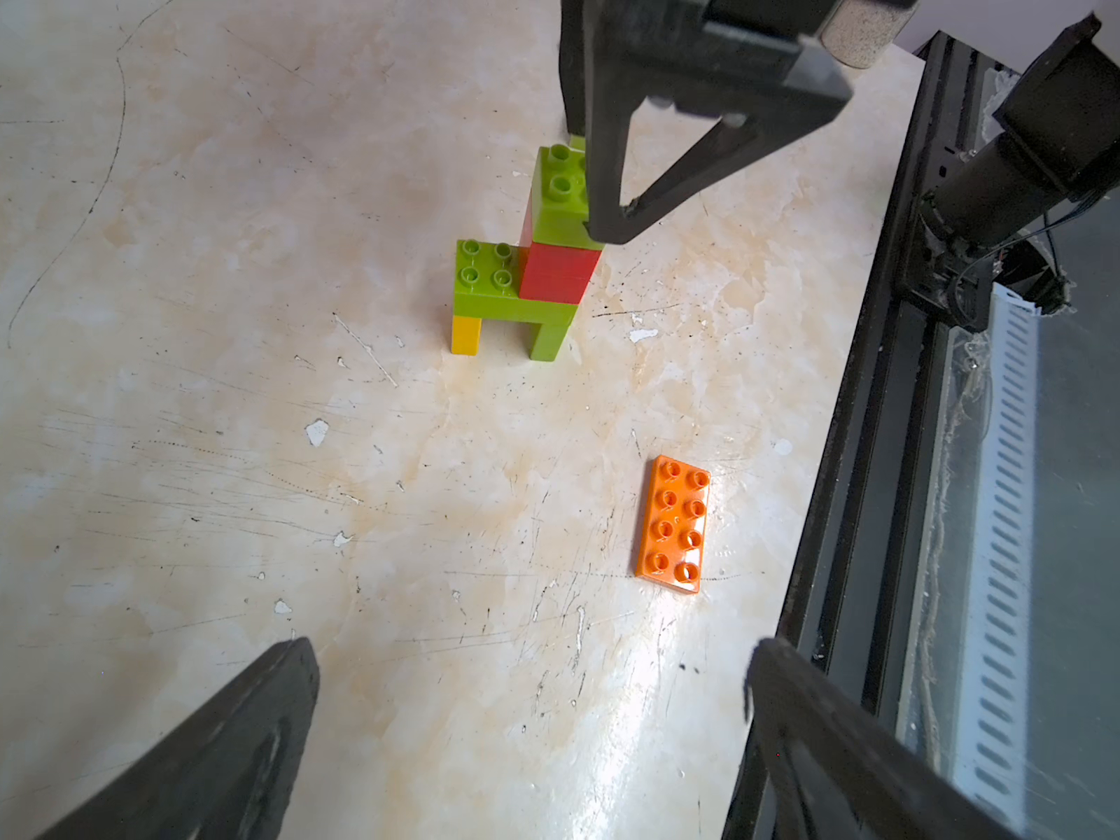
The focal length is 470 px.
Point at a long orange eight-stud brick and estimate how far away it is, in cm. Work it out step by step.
Pixel: (675, 520)
Endpoints: (667, 586), (683, 463)
Span in the image = √((683 − 667)² + (586 − 463)²) = 124 px
True span ≈ 6.3 cm
Depth = focal length × true span / span in the image = 470 × 6.3 / 124 = 23.9 cm
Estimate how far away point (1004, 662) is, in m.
0.256
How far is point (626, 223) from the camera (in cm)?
16.8
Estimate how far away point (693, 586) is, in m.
0.239
